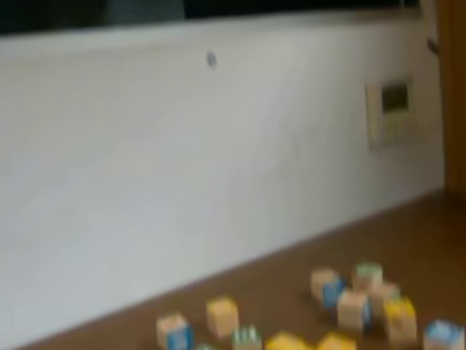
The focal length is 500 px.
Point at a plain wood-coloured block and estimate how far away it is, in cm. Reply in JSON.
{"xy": [222, 308], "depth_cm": 62.0}
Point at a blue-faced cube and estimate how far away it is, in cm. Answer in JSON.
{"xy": [445, 333], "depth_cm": 51.8}
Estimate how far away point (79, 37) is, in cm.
65.9
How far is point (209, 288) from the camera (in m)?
0.751
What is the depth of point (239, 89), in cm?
80.1
